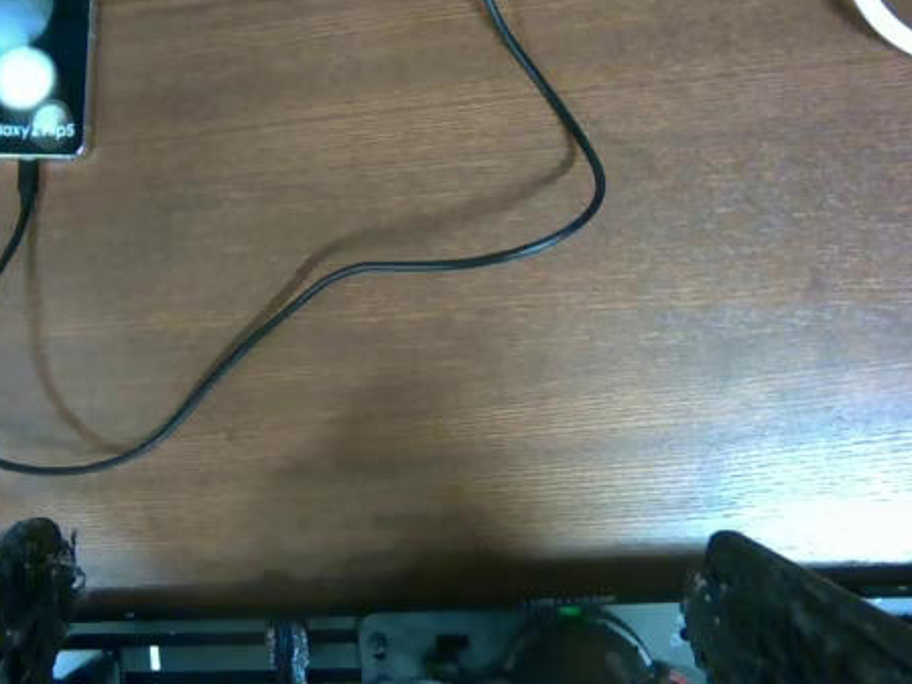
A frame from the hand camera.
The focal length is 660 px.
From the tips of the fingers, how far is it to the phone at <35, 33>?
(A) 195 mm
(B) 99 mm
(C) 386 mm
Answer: C
